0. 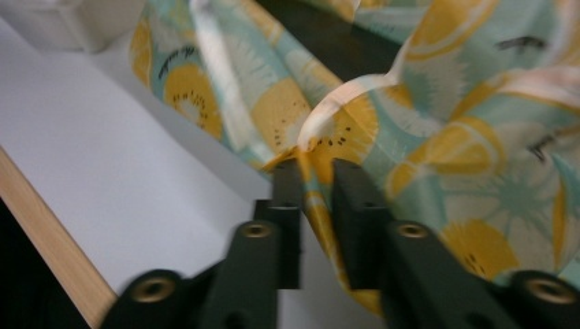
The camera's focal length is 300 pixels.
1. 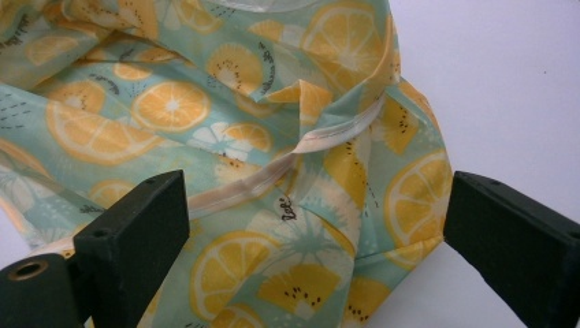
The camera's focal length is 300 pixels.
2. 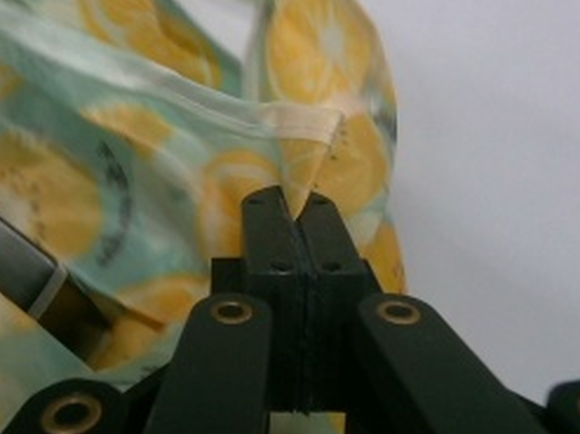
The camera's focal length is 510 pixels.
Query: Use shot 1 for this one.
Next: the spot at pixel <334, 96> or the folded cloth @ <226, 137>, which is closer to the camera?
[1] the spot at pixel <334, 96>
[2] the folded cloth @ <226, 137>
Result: 1
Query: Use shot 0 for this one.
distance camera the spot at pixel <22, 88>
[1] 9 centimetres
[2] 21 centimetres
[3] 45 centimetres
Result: 2
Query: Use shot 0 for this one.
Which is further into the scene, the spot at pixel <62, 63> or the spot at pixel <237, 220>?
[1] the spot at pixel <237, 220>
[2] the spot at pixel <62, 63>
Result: 2
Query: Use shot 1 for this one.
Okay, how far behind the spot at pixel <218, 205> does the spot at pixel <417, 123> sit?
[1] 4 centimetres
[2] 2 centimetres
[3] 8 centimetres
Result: 1
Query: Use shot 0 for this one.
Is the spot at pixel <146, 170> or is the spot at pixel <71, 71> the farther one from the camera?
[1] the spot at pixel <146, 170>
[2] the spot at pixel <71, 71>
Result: 2
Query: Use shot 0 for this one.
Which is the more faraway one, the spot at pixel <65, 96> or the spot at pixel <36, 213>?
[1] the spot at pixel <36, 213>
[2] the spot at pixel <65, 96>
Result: 2
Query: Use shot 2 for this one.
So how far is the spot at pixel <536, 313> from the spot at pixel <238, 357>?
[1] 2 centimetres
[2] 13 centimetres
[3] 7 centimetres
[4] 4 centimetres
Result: 2
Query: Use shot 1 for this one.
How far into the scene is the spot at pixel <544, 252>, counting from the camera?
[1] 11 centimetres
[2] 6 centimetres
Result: 2
